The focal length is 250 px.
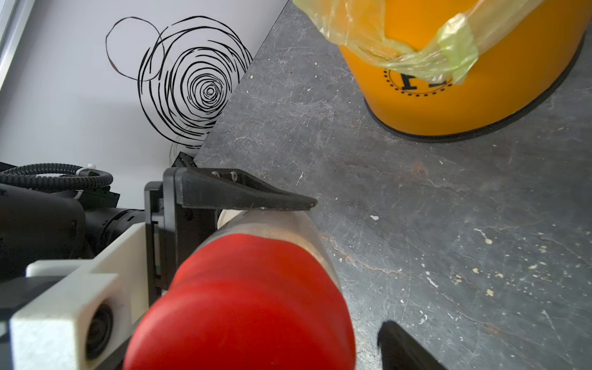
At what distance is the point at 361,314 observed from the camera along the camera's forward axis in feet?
1.097

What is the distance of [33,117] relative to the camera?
0.454 m

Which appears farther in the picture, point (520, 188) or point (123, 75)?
point (123, 75)

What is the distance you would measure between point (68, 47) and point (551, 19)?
0.692m

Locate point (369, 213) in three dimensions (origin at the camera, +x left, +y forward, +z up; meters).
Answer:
(-0.104, 0.366, -0.039)

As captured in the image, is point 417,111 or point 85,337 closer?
point 85,337

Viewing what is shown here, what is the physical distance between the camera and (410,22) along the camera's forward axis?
0.186 metres

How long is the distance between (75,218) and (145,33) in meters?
0.520

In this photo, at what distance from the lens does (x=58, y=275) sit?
87 millimetres

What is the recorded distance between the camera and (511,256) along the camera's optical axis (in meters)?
0.279

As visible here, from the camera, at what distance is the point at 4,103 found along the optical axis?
0.417 m

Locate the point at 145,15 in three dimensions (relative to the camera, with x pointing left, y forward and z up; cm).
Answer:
(32.1, 50.1, 33.5)

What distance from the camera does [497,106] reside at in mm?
282

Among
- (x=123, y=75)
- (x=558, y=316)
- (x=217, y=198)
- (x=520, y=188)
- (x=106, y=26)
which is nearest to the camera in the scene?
(x=217, y=198)

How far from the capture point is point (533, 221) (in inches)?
10.95

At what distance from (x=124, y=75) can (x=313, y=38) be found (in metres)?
0.426

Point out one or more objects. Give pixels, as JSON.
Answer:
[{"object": "red lid", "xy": [243, 317]}]

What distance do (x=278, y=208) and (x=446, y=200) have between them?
0.874 feet
